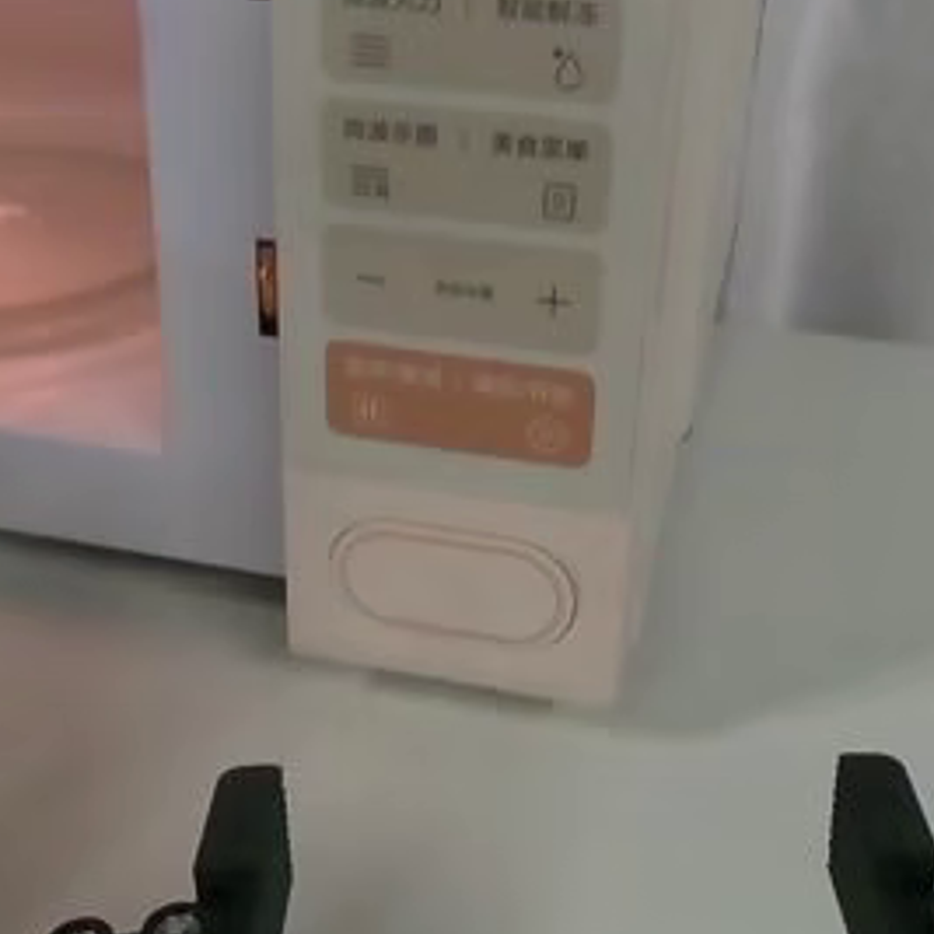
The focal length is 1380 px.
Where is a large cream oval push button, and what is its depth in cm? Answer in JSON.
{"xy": [421, 578], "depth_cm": 31.8}
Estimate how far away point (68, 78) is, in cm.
64.1
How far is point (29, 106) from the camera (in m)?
0.635
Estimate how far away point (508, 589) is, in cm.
31.4
